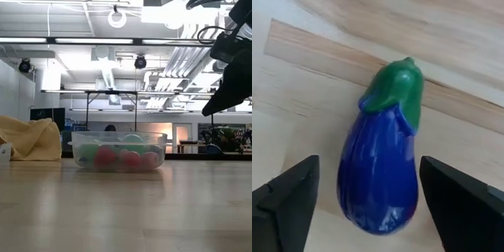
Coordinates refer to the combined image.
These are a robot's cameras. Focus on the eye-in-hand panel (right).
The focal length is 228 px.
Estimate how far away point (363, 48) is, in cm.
10.3
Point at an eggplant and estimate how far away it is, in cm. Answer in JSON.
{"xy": [381, 162], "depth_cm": 8.6}
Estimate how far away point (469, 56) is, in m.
0.099
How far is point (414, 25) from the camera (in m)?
0.098
